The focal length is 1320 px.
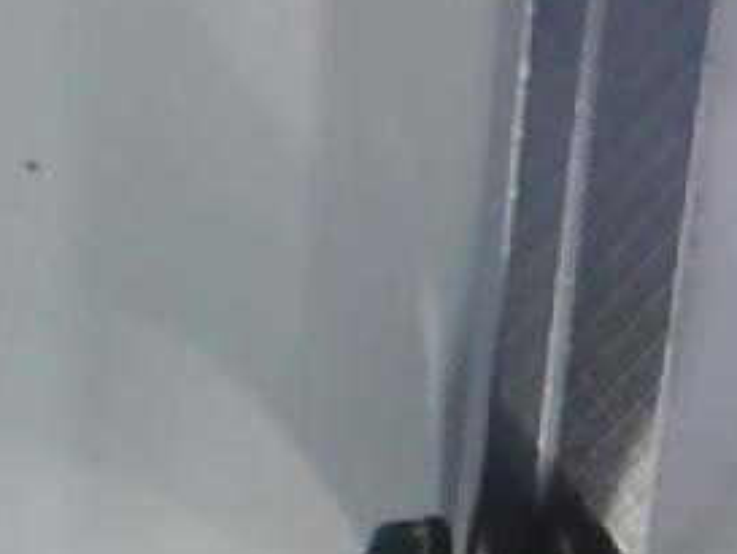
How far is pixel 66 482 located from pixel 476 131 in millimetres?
52

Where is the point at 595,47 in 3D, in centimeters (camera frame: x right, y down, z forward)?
(2.0, -2.0, 11.5)

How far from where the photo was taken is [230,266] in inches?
4.88

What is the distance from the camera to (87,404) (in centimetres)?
12.8

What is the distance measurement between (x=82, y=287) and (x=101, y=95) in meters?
0.02

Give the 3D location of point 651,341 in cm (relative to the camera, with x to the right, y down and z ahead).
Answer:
(2.6, 0.6, 12.1)

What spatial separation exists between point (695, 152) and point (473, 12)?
0.02m

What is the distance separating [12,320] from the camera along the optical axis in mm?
125

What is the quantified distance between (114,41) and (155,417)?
0.04 meters

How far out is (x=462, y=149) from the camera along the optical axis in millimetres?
120

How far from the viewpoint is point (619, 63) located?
115 mm

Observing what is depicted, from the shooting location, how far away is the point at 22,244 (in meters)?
0.12

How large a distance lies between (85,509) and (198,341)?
2.0cm

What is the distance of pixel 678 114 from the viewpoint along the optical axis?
11.5 centimetres

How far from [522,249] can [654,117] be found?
17 mm

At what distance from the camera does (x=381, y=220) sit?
12.3 centimetres

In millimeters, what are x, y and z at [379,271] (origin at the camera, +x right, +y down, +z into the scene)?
(1, -1, 124)

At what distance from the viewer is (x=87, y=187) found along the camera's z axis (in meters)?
0.12
